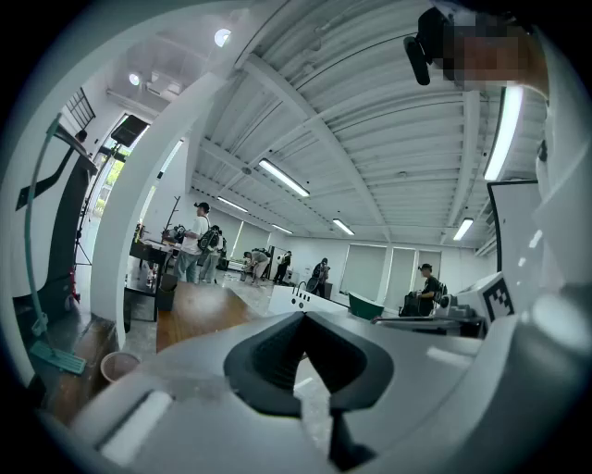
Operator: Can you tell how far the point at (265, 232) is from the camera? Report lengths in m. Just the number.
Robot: 4.83
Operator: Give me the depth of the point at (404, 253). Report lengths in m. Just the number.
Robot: 3.90
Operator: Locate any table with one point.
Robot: (191, 309)
